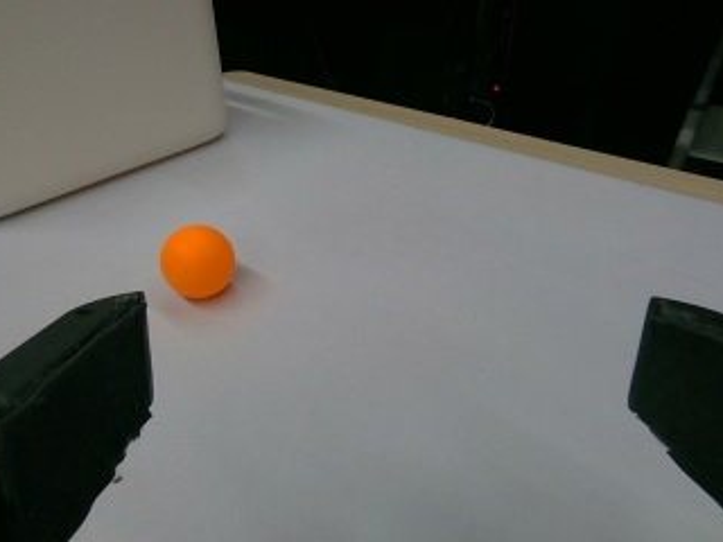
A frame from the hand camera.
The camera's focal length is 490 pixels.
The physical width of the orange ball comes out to 4 centimeters.
